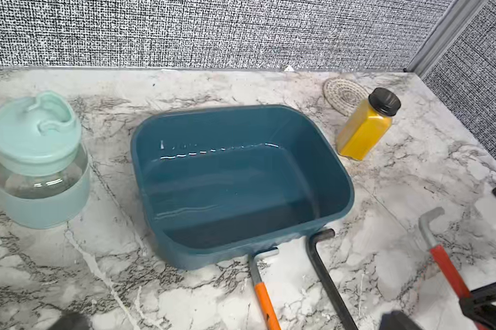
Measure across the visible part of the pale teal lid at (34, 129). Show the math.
Real size ≈ 6.2 cm
Opposite edges: (26, 97), (46, 174)
Size in the image = √((46 − 26)² + (174 − 97)²) = 80 px
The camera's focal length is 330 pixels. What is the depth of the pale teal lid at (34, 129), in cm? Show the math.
Distance from the camera = focal length × real size / size in the image = 330 × 6.2 / 80 = 25.6 cm
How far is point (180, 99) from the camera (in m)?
0.483
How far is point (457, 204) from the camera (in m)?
0.515
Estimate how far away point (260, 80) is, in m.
0.568
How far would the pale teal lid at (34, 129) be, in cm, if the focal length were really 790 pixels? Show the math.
Distance from the camera = focal length × real size / size in the image = 790 × 6.2 / 80 = 61.2 cm
